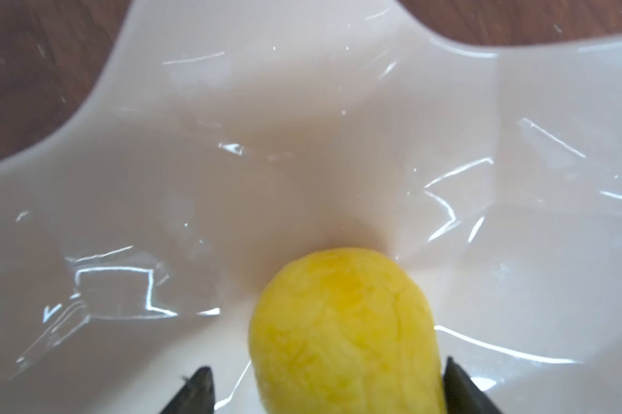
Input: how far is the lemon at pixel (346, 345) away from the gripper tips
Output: 0.9 in
